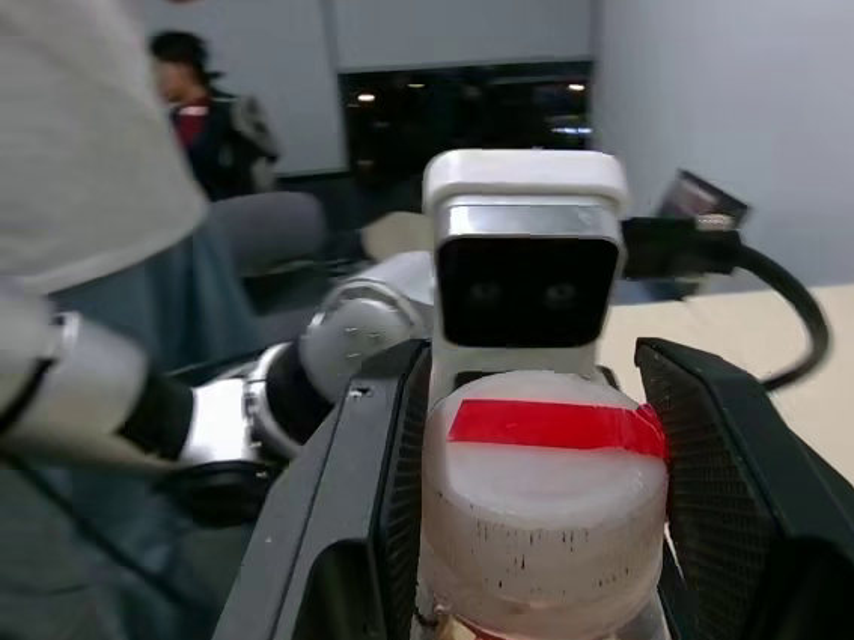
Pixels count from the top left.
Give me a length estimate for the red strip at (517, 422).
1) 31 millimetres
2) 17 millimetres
1
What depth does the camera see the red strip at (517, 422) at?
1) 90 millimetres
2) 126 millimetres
1
